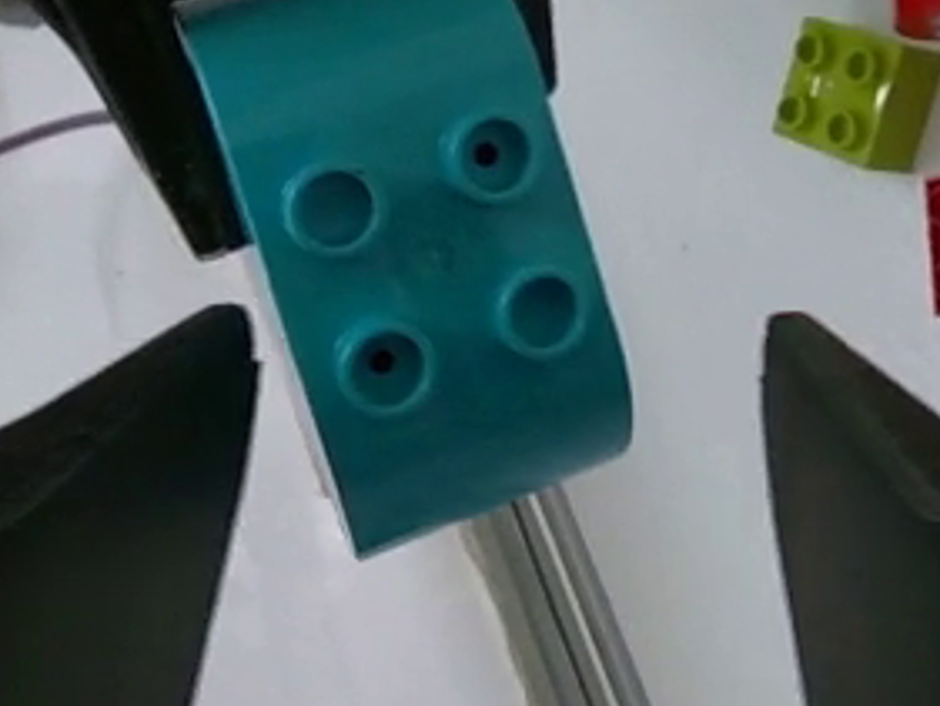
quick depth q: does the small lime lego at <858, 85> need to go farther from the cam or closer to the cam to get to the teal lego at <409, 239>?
closer
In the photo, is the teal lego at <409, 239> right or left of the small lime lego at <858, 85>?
left
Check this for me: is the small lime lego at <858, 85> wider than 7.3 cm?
no
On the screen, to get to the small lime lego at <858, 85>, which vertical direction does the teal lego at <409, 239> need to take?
up
